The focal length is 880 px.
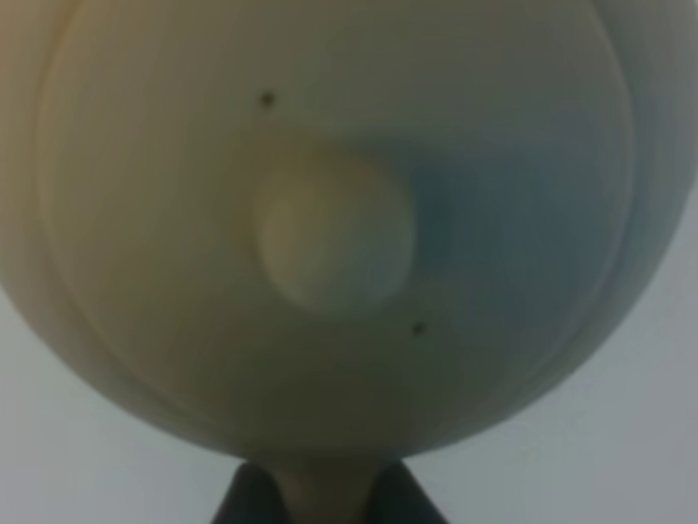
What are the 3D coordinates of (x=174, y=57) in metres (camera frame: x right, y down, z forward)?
(-0.018, -0.021, 0.088)

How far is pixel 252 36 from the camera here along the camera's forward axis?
0.283ft

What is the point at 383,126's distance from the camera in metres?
0.090

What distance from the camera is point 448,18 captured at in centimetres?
8.8

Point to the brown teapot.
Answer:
(334, 188)

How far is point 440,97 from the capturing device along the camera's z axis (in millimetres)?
90

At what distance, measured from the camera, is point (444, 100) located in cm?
9.0

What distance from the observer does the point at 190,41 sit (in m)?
0.087

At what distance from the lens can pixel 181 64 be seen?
88 millimetres

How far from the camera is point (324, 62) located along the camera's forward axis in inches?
3.42
